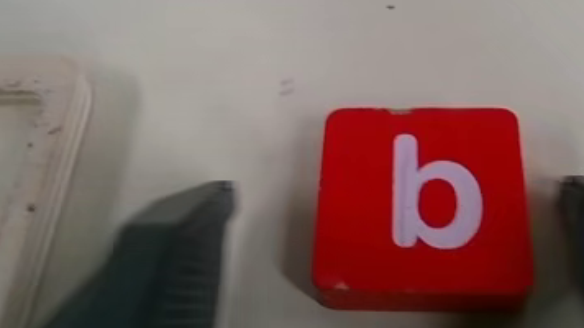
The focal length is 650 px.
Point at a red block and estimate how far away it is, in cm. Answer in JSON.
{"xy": [420, 202], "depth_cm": 9.7}
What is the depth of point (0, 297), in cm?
9.7
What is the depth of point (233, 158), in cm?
11.1
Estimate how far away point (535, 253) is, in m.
0.10
